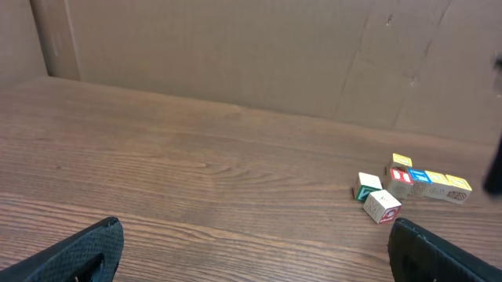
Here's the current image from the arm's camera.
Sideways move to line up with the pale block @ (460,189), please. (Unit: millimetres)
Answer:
321 to the right
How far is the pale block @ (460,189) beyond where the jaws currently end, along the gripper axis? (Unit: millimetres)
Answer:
246
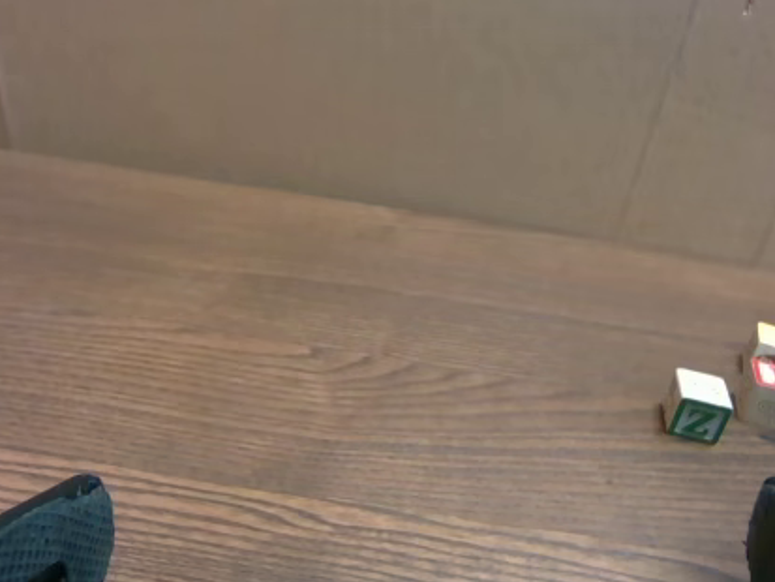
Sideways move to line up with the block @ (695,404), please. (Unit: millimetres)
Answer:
164 to the right
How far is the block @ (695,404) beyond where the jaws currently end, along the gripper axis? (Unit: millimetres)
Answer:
226
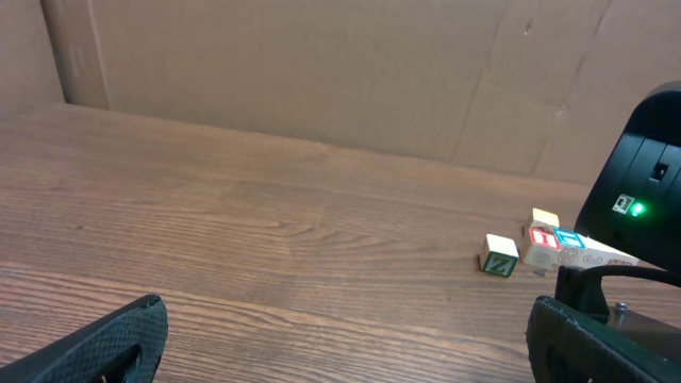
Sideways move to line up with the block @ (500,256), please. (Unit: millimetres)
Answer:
167 to the right
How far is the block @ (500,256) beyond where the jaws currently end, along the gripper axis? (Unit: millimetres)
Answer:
225
